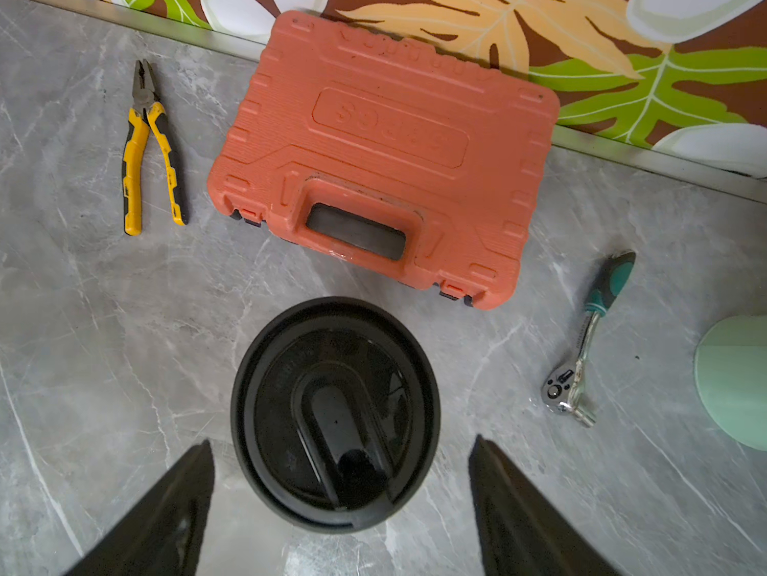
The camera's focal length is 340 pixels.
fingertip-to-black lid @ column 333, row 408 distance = 3.8 centimeters
